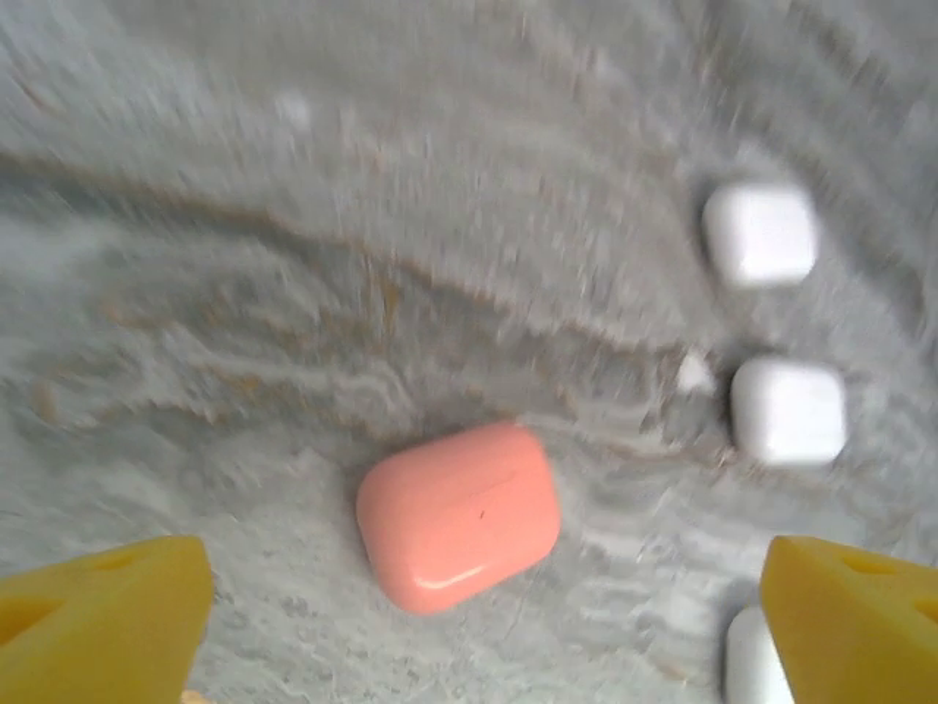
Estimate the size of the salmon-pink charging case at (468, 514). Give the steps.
True size: about 5.7 cm
Opposite edges: (365, 549), (553, 487)
Size in pixels = sqrt((553 - 365)^2 + (549 - 487)^2) = 198 px
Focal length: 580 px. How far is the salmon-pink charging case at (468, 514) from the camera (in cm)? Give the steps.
Depth = focal length * true size / size in pixels = 580 * 5.7 / 198 = 16.7 cm
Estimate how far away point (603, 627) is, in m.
0.198
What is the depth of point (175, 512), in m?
0.144
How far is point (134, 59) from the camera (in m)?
0.155
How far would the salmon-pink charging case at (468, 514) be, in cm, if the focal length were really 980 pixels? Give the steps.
Depth = focal length * true size / size in pixels = 980 * 5.7 / 198 = 28.2 cm
